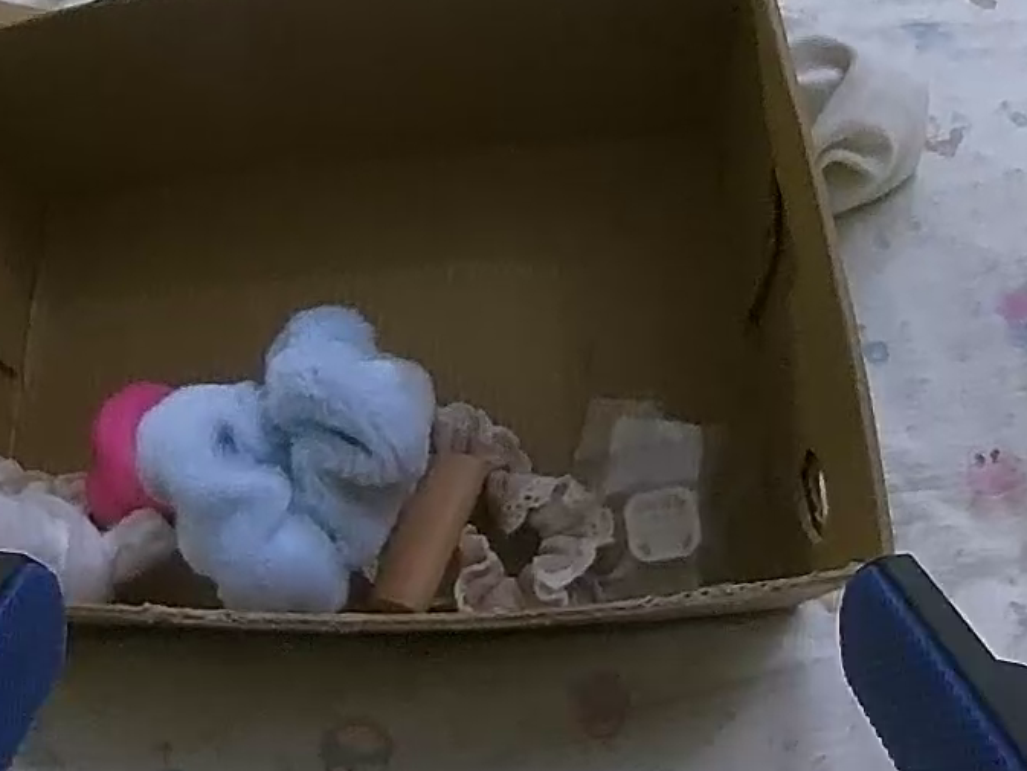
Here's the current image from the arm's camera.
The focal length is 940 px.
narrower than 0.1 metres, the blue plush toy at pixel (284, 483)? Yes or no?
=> yes
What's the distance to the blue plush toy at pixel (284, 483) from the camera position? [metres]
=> Its depth is about 0.226 metres.
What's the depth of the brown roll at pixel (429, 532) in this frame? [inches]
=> Looks like 9.7 inches.
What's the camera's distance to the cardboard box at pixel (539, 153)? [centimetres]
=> Looks like 34.1 centimetres.
